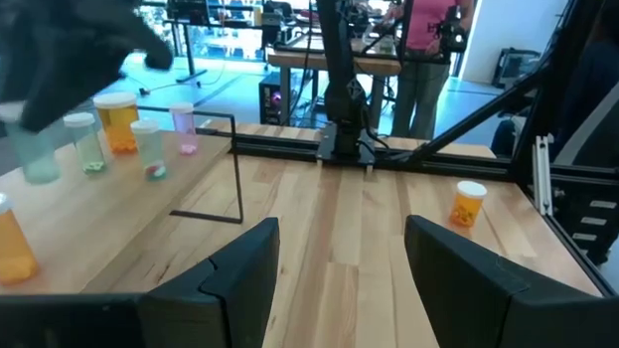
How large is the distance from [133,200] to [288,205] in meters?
0.295

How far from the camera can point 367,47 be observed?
1.985m

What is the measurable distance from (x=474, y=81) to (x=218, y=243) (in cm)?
533.7

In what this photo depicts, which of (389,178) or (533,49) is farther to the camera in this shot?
(533,49)

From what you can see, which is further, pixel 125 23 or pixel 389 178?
pixel 389 178

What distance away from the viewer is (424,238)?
0.293 feet

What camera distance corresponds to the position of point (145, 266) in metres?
0.432

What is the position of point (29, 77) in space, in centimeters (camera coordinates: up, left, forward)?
(7.4, 21.3, 24.4)

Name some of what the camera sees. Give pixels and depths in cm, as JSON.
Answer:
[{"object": "pale green bottle", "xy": [36, 157], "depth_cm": 25.8}]

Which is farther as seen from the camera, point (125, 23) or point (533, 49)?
point (533, 49)

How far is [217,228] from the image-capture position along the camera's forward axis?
51.2 cm

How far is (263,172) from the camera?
0.674 metres

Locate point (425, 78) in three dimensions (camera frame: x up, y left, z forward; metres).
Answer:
(0.614, -0.745, 2.050)

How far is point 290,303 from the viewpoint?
1.283 feet

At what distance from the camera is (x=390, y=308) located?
0.389 m

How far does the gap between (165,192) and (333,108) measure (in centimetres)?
41.4

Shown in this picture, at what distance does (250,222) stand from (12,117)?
337 millimetres

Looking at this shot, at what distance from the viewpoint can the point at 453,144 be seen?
2.777 ft
